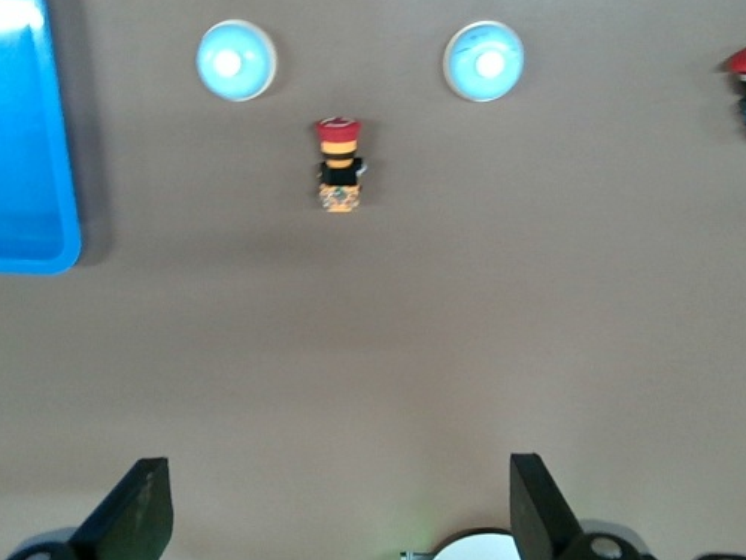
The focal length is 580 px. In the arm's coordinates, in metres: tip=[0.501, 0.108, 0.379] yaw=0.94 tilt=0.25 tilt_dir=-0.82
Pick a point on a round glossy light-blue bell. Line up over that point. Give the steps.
Round glossy light-blue bell: pixel (236, 60)
Spot straight below the gripper: (381, 172)
Offset right in the image ≈ -0.111 m
Offset up in the image ≈ 0.099 m
Image right, in the arm's axes = (cos(yaw), sin(yaw)) = (cos(0.94), sin(0.94)) = (0.590, 0.808)
Image up, in the arm's axes = (-sin(yaw), cos(yaw)) = (-0.808, 0.590)
Move = offset right × image right + offset up × image up = -0.111 × (0.590, 0.808) + 0.099 × (-0.808, 0.590) = (-0.145, -0.031) m
New position = tip + move = (0.501, 0.108) + (-0.145, -0.031) = (0.356, 0.077) m
Length of the move = √((-0.145)² + (-0.031)²) = 0.148 m
Lined up to begin with (within 0.02 m)? 0.148 ≥ 0.02, so no
